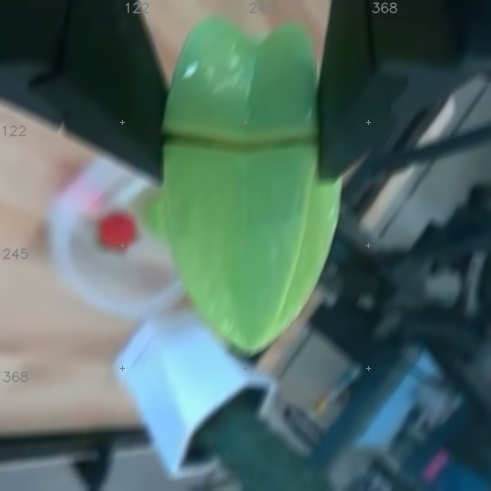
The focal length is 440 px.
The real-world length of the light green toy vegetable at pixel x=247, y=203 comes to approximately 6.9 cm.
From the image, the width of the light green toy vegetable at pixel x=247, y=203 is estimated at 4.3 cm.
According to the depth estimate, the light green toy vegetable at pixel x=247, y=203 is 9.2 cm from the camera.
